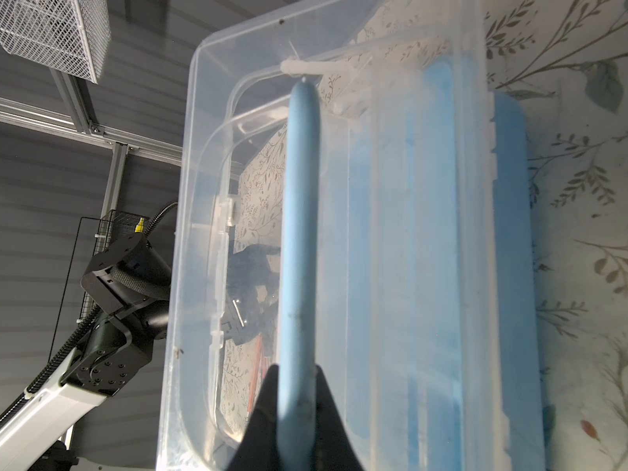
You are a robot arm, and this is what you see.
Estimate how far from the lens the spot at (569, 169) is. Around 18.8cm.
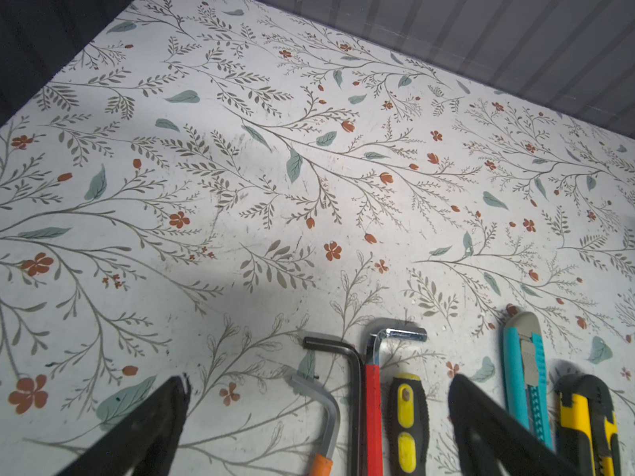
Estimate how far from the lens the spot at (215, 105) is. Around 27.7cm.
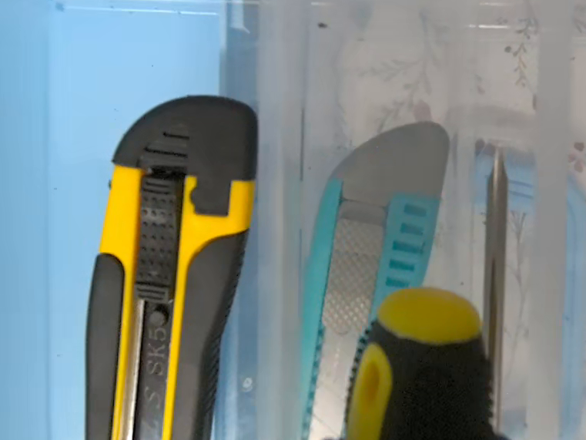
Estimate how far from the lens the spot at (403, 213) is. Around 14.3cm.
